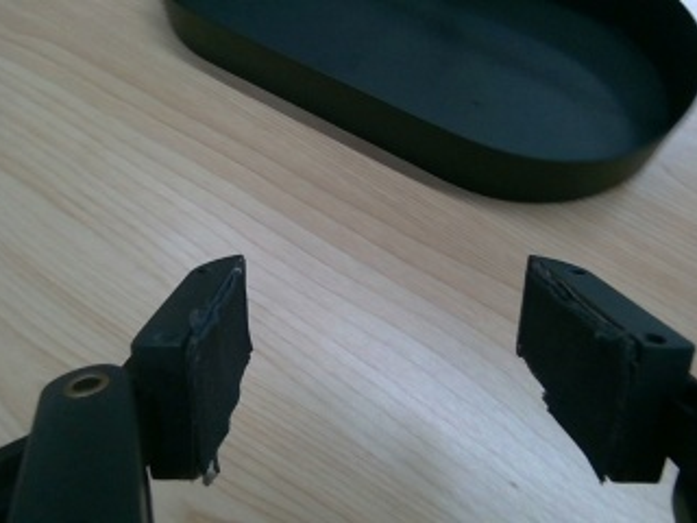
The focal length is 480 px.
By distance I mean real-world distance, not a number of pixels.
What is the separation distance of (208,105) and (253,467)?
0.571 feet

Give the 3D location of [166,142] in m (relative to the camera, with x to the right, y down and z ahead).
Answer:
(-0.089, -0.058, 0.229)

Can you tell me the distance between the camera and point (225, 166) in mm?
222

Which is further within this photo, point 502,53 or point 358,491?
point 502,53

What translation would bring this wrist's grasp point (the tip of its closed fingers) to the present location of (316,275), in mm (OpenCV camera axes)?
(-21, -1, 82)

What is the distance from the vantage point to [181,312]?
0.247ft

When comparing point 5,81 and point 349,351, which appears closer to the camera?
point 349,351

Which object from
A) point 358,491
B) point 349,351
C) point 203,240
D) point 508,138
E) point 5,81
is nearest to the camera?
point 358,491

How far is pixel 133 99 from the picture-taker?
243 millimetres

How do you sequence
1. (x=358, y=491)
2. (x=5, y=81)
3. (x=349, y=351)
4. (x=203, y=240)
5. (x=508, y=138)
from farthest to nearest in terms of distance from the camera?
(x=5, y=81), (x=508, y=138), (x=203, y=240), (x=349, y=351), (x=358, y=491)

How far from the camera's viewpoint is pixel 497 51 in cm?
25.7

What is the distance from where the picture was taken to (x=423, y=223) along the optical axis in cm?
20.6

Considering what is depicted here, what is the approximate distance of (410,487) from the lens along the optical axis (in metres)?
0.158

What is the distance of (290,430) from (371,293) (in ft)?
0.198

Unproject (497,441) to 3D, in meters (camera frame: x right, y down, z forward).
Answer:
(0.052, 0.062, 0.164)

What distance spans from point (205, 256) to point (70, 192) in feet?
0.248

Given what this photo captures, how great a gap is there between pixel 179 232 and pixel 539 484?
16.9 cm

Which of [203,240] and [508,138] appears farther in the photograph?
[508,138]

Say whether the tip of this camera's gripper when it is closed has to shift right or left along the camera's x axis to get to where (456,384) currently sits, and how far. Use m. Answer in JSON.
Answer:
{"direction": "right", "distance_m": 0.032}

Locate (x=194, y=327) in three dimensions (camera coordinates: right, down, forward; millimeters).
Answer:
(-23, 10, 71)

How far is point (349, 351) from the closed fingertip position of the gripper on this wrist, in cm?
7.3

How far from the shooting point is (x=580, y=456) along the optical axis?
0.531ft

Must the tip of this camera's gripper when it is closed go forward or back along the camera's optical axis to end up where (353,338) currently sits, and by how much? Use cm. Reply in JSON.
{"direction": "forward", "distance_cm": 7.0}

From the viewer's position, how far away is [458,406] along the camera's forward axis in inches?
6.69

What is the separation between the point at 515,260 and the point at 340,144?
9.6 cm

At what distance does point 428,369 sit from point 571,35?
0.686 feet

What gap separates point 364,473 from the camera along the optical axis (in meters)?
0.160
